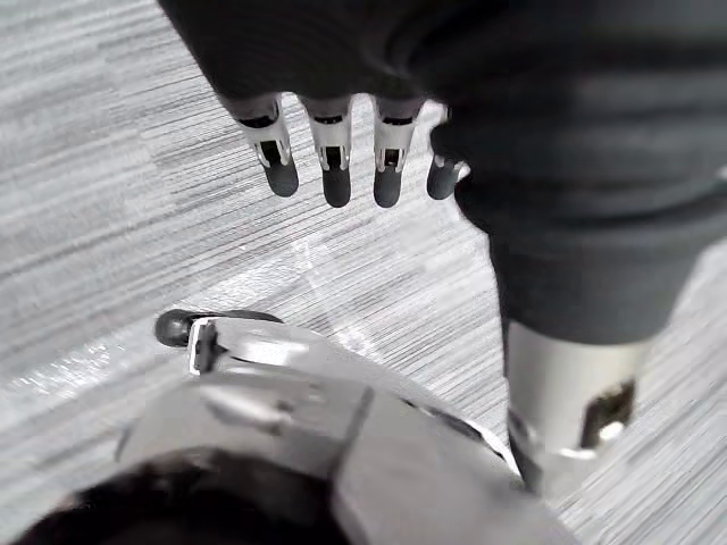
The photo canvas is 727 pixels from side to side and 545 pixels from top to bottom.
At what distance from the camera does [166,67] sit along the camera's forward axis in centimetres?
51.9

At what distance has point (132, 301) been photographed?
49.8cm

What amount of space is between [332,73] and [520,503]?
11.7 cm

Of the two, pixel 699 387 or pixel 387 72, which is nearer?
pixel 387 72

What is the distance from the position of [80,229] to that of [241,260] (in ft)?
0.713

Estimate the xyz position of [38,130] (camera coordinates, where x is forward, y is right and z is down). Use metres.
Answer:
(0.475, -0.468, -0.214)

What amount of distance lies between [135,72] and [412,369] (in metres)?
0.634

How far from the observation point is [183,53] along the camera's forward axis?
524 mm

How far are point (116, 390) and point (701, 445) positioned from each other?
1175mm

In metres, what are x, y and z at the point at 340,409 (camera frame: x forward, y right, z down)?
(0.124, -0.012, 0.046)

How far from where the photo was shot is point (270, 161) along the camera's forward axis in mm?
154

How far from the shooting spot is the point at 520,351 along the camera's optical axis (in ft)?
0.242

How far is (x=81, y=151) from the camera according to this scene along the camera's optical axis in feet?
1.600

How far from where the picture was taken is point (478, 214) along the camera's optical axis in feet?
0.213

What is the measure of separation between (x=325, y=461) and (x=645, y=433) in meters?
0.906

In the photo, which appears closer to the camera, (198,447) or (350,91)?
(350,91)

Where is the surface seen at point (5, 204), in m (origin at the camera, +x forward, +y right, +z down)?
(0.463, -0.502, -0.107)

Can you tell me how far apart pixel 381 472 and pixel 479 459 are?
3.3 centimetres

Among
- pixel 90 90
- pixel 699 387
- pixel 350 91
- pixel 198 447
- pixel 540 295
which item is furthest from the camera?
pixel 699 387

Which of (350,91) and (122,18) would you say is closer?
(350,91)

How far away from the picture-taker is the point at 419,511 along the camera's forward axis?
0.085m

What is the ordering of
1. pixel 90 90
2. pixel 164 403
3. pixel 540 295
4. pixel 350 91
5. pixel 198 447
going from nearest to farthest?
pixel 540 295 < pixel 350 91 < pixel 198 447 < pixel 164 403 < pixel 90 90

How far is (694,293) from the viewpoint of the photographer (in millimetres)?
784
